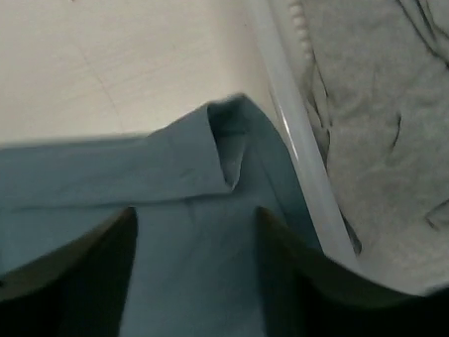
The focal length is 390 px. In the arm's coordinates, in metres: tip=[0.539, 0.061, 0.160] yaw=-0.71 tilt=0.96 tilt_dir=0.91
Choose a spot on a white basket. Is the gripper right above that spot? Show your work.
White basket: at (277, 49)
Where the gripper would land: (214, 211)
Offset right in the image ≈ 0.035 m
Offset up in the image ≈ 0.085 m
Image right, in the arm's axes = (cos(yaw), sin(yaw)) = (cos(-0.71), sin(-0.71)) = (0.758, -0.652)
Image up, in the arm's axes = (-sin(yaw), cos(yaw)) = (0.652, 0.758)
Move = offset right × image right + offset up × image up = 0.035 × (0.758, -0.652) + 0.085 × (0.652, 0.758) = (0.082, 0.042) m
New position = tip + move = (0.539, 0.061) + (0.082, 0.042) = (0.621, 0.103) m
Length of the move = √(0.082² + 0.042²) = 0.092 m
Lined up (within 0.02 m)? 0.092 ≥ 0.02, so no
